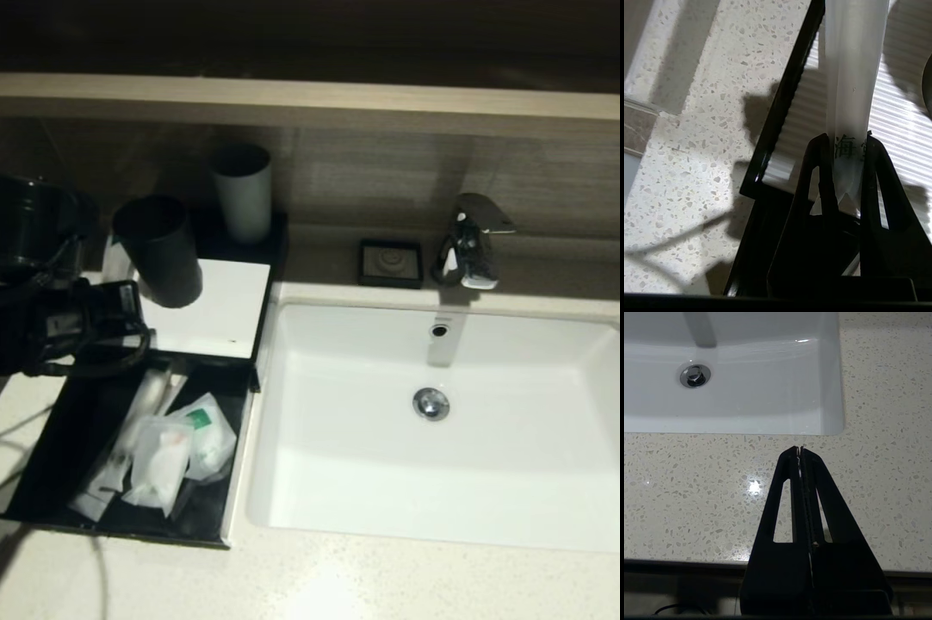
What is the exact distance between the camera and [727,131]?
224 millimetres

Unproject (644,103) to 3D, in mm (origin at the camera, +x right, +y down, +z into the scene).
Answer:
(-85, -33, 196)

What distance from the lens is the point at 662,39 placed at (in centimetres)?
19.6

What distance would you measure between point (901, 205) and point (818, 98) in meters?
0.088

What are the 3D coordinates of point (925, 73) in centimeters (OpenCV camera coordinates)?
(8.0, -4.4, 14.1)

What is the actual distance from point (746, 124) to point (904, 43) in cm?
12.6

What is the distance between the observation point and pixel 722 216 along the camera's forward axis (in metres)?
0.221

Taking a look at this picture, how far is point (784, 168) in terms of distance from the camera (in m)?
0.161

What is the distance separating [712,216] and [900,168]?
0.145 metres

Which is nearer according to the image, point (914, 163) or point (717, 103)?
point (914, 163)

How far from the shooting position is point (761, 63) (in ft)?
0.732

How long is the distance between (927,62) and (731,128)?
0.480 feet

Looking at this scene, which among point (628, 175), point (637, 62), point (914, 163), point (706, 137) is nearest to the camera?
point (914, 163)

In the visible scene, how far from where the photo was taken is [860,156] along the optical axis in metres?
0.118

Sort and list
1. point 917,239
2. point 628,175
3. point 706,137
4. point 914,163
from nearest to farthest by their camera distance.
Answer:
point 917,239, point 914,163, point 706,137, point 628,175

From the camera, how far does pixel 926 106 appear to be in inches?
5.55

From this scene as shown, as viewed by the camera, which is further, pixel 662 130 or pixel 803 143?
pixel 662 130

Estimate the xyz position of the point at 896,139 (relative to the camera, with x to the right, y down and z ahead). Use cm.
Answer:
(6.6, -0.8, 14.7)

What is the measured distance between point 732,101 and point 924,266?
0.611ft

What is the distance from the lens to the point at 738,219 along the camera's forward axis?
0.219 metres

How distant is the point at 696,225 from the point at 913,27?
0.662ft

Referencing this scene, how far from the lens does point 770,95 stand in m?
0.220
